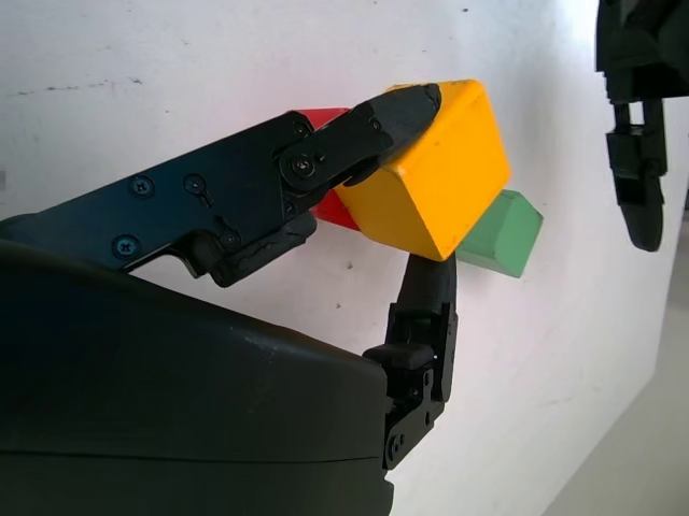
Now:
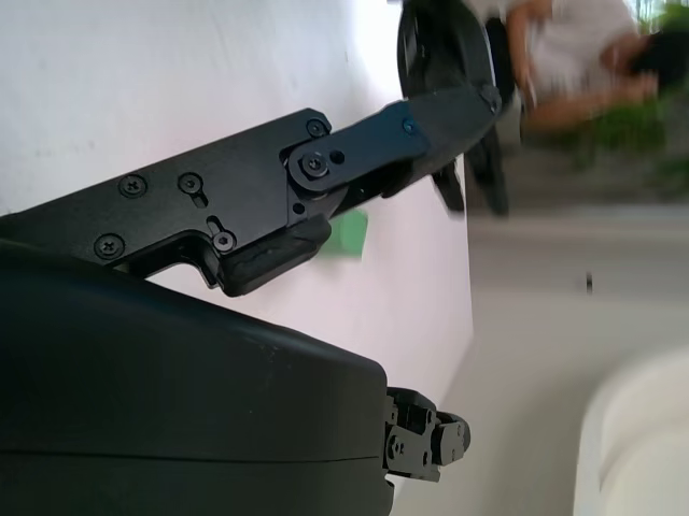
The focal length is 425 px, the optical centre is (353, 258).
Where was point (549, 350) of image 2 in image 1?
out of view
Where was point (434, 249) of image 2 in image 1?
[626, 266]
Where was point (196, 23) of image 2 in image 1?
out of view
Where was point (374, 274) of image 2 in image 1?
[535, 293]
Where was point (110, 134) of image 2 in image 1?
[167, 68]
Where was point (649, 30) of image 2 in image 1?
out of view
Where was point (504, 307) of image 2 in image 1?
out of view
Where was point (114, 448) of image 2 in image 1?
on the gripper
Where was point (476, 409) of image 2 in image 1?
[643, 483]
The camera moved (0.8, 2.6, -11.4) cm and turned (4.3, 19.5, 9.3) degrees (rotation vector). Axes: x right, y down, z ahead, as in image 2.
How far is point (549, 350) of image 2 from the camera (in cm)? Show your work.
In image 1: out of view, so can't triangulate
Estimated depth ≈ 82.5 cm
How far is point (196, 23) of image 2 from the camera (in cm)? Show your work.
In image 1: out of view, so can't triangulate
Estimated depth ≈ 29.5 cm
